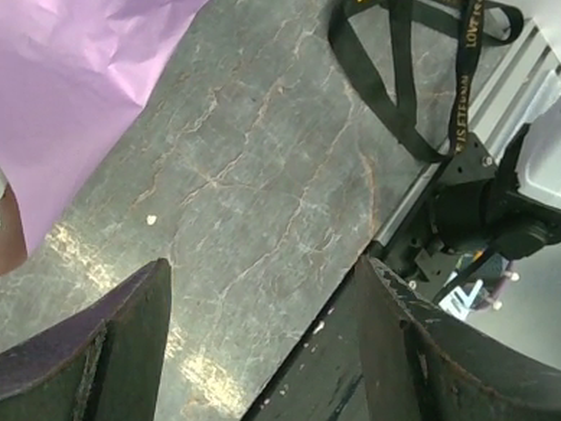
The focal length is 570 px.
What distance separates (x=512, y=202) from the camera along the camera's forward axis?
16.81 inches

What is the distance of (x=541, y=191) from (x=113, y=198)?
300mm

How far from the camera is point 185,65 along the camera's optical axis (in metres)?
0.422

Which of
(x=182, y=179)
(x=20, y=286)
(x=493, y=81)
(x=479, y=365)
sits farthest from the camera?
(x=493, y=81)

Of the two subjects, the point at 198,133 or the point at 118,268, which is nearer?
the point at 118,268

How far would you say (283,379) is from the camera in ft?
1.424

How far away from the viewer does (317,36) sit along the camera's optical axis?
0.497 m

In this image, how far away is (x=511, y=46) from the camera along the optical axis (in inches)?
25.75

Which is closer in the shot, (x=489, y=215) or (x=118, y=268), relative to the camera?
(x=118, y=268)

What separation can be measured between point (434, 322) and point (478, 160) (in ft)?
1.672

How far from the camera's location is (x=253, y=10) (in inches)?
18.21

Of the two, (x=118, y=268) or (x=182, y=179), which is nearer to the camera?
(x=118, y=268)

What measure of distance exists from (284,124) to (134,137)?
0.425 ft

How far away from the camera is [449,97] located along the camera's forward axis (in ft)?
1.917

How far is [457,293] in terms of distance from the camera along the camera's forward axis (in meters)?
0.553

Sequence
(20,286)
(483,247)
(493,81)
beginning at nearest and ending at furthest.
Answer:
(20,286) → (483,247) → (493,81)

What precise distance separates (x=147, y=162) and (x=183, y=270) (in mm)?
81

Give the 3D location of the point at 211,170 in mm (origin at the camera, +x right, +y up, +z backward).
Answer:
(-52, 30, -423)

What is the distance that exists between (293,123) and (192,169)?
4.07 inches

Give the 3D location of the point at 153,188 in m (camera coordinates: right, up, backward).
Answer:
(-0.090, 0.016, -0.396)

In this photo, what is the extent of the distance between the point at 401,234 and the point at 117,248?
0.837 feet

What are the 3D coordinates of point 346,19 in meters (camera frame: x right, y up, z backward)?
(0.059, 0.169, -0.498)

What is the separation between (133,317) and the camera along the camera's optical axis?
4.24 inches
